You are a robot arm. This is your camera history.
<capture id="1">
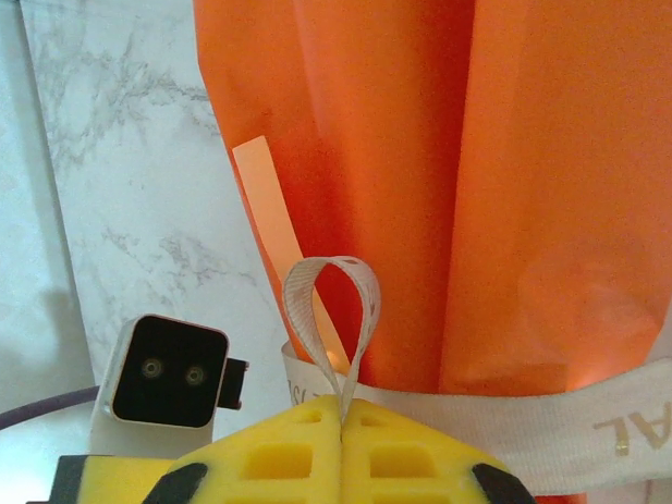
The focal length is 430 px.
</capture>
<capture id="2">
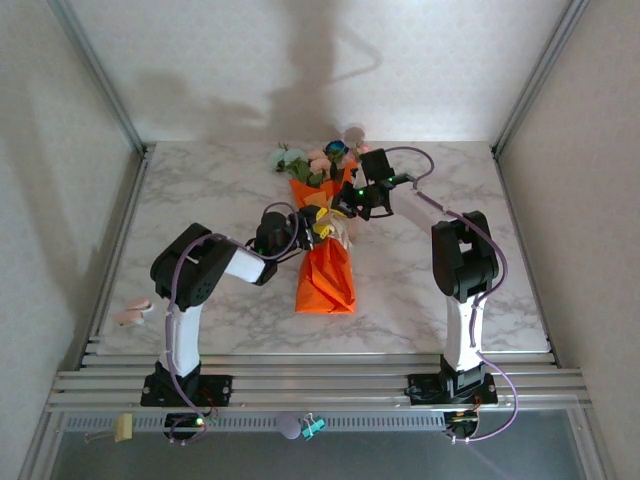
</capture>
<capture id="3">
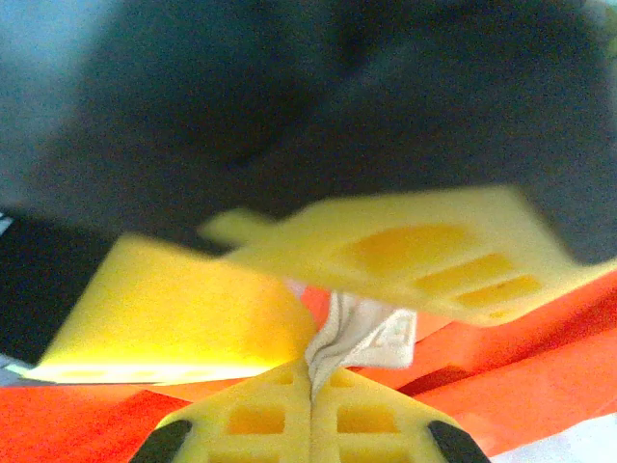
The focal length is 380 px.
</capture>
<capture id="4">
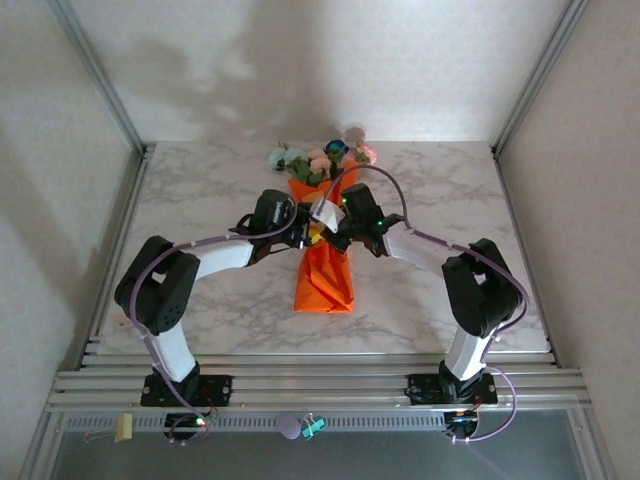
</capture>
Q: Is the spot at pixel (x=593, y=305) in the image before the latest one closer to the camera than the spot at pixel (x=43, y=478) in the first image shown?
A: yes
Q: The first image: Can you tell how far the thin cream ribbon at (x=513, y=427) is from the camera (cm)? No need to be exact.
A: 10
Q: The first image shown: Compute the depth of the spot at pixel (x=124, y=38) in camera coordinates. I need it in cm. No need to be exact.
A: 33
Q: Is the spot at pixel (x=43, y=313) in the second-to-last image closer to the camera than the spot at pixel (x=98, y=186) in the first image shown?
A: yes
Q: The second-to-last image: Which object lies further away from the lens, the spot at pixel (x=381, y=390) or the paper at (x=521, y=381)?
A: paper at (x=521, y=381)
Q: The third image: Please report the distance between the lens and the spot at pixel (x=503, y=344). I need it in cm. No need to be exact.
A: 14
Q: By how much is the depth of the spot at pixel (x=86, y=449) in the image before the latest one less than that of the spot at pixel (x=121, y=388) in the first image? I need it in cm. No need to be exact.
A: 2
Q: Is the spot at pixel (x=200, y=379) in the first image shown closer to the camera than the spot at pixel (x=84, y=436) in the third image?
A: no
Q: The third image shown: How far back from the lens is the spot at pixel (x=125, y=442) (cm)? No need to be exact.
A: 13
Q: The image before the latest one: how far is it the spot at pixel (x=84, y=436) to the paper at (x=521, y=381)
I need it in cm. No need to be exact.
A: 15
